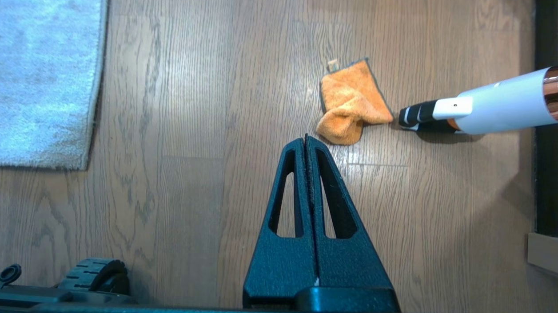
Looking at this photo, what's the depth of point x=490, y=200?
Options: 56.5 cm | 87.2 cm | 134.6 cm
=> 56.5 cm
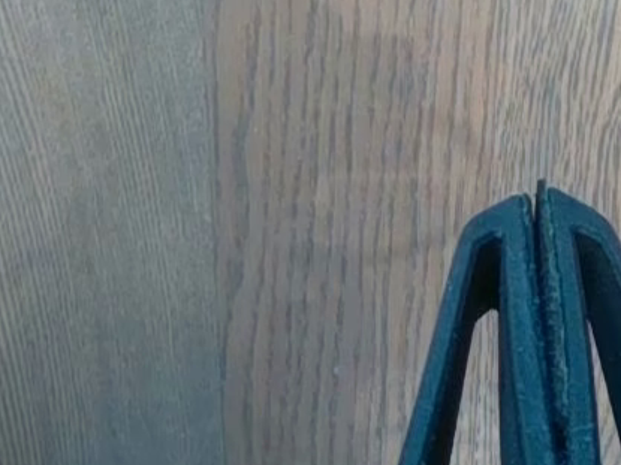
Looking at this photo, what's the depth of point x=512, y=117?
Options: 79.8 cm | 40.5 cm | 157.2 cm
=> 40.5 cm
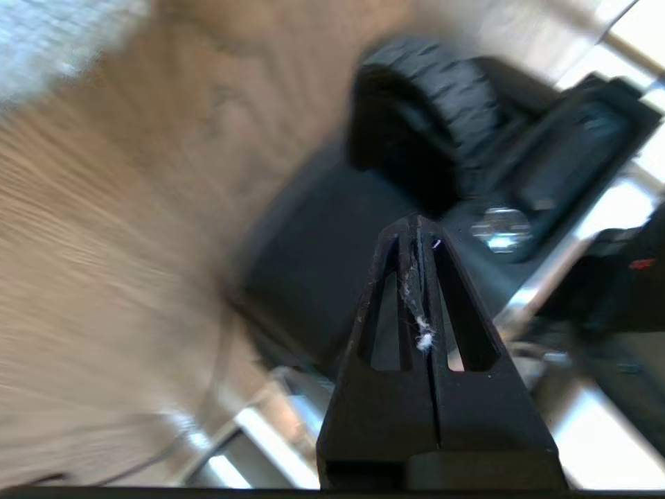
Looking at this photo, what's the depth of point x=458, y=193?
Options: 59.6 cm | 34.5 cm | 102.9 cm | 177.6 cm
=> 34.5 cm
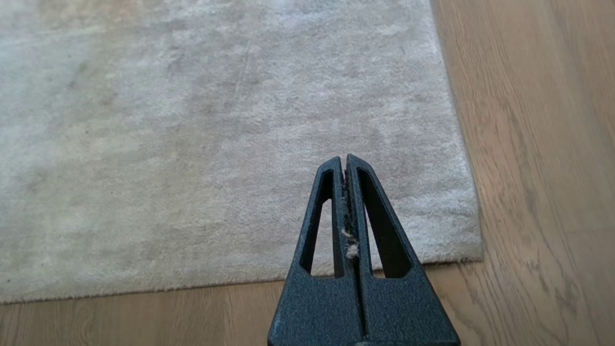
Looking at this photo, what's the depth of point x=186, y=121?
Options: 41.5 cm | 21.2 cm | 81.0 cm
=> 81.0 cm
